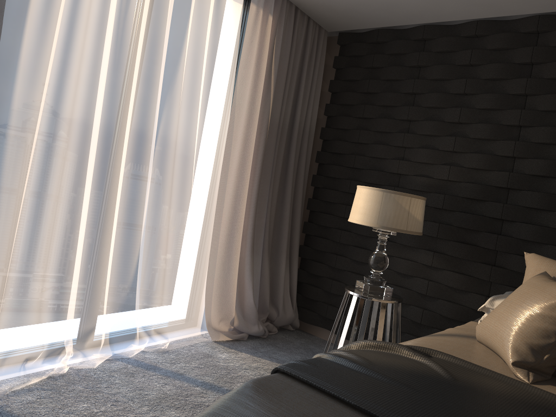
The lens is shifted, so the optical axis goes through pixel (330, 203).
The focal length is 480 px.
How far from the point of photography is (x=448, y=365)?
1.66m

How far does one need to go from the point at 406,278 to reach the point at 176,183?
169 centimetres

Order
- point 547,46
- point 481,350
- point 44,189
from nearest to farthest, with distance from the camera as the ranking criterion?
1. point 481,350
2. point 44,189
3. point 547,46

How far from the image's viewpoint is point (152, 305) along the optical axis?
2.91 m

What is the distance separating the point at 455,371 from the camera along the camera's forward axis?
1612 millimetres

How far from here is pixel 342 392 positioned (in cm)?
134

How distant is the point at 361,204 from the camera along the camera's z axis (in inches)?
111

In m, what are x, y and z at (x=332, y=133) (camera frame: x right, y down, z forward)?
(0.02, -0.58, 3.92)

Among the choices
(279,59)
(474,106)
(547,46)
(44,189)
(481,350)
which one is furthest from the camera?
(279,59)

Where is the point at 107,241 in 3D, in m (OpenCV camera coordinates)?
(-1.17, 0.20, 2.51)

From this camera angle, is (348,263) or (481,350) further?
(348,263)

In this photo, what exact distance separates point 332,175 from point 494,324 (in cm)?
213

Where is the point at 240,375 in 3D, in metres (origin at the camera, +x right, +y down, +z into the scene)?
(-0.53, 1.02, 2.83)

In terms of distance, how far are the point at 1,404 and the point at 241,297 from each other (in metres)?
1.63

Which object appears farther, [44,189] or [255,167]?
[255,167]

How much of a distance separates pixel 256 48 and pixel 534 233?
2.20 m

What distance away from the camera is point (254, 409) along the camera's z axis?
1.29 metres

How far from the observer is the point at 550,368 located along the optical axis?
1767 millimetres

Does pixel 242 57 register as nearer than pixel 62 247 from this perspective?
No

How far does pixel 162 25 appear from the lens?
8.55 ft

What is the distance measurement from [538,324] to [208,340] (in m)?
2.30

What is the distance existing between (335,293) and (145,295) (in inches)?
56.2

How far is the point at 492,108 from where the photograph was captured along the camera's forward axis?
3101 millimetres
